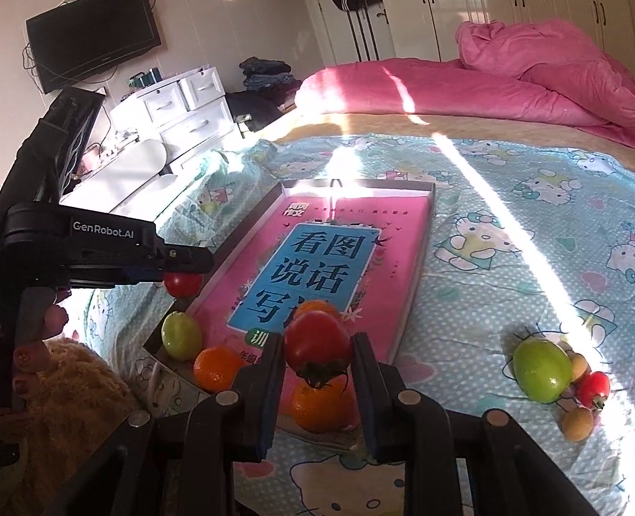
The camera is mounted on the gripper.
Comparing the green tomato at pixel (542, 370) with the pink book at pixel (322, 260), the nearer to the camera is the green tomato.
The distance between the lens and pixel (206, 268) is 19.9cm.
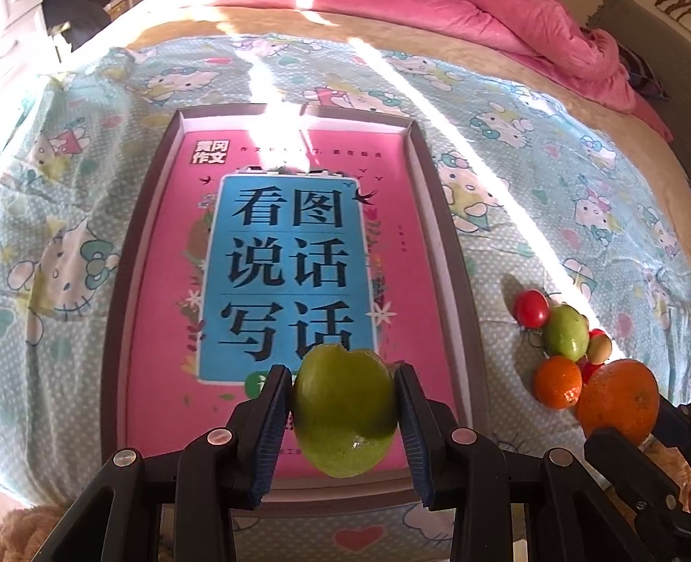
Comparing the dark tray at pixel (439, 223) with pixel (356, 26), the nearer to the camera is the dark tray at pixel (439, 223).
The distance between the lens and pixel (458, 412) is 19.1cm.
